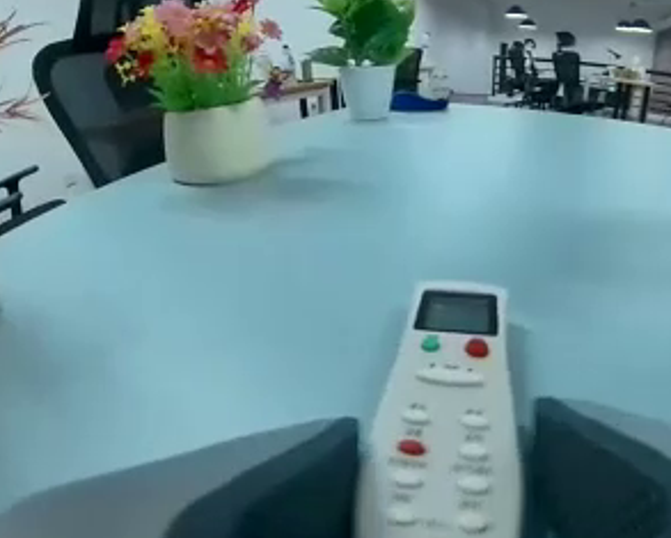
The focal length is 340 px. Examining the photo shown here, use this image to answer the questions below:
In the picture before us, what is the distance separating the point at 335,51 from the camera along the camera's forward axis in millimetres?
628

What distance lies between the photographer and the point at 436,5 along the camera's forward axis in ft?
17.27

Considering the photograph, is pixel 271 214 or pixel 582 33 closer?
pixel 271 214

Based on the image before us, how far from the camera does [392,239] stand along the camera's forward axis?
0.24 metres

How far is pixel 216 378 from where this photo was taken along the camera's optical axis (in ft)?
0.54

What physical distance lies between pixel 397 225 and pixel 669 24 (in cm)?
837.9

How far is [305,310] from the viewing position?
0.640 feet

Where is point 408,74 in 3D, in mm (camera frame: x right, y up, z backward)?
(766, 2325, -3694)

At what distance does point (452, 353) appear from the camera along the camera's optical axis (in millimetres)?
109

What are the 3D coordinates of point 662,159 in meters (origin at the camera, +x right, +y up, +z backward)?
(0.469, 0.160, -0.339)

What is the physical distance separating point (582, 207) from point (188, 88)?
408 millimetres

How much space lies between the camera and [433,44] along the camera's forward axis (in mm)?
5599

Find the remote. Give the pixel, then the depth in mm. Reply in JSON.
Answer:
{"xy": [447, 426], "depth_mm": 94}

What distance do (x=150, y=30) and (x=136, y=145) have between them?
0.64 metres

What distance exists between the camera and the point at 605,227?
213 mm

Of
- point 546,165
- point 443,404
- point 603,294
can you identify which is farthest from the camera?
point 546,165

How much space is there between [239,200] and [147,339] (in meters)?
0.19

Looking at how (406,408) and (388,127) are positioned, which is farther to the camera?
(388,127)
